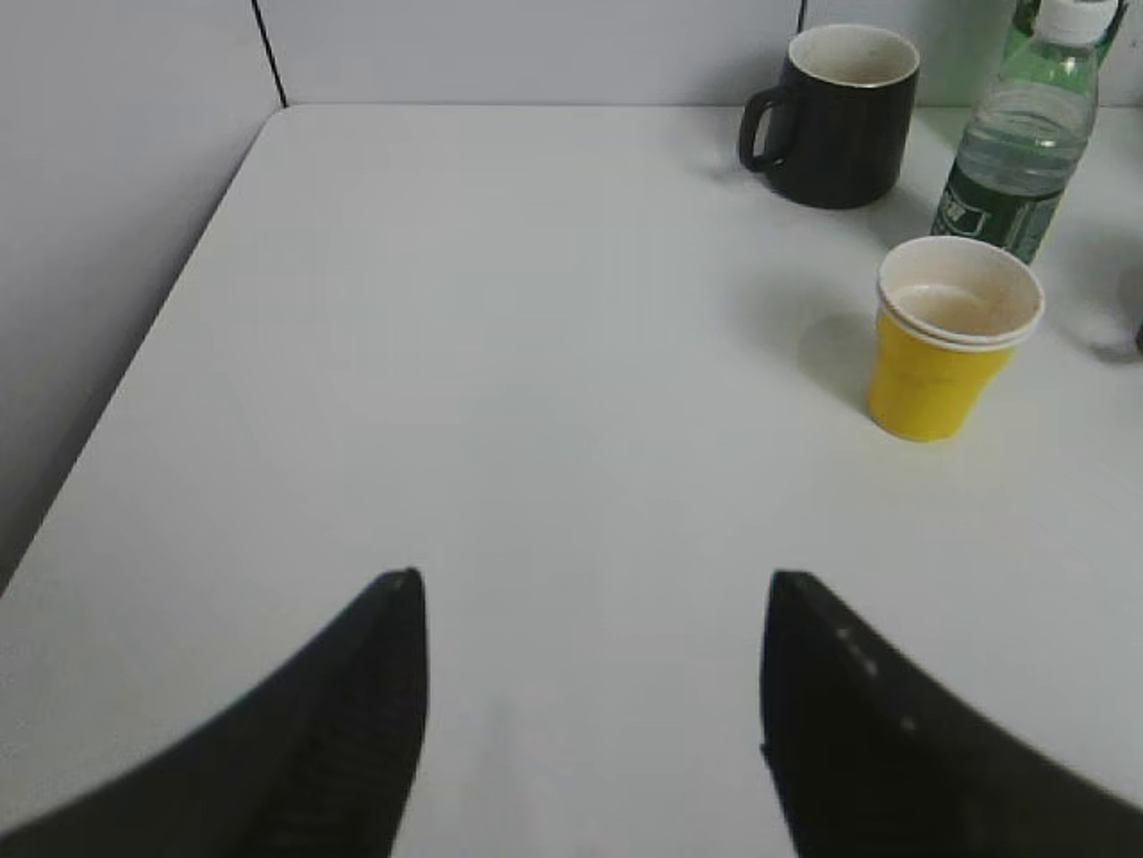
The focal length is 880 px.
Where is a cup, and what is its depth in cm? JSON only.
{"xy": [961, 302], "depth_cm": 42.6}
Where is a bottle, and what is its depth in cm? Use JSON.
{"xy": [1029, 126], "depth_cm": 44.8}
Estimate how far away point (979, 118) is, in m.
0.465
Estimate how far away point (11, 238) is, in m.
0.474
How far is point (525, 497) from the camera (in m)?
0.424
